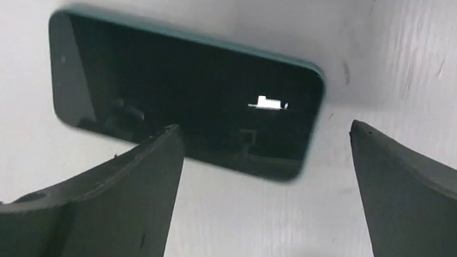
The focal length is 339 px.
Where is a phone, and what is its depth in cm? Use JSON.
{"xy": [187, 94], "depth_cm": 18.0}
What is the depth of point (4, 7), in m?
0.185
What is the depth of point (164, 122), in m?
0.187
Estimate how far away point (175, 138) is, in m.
0.136
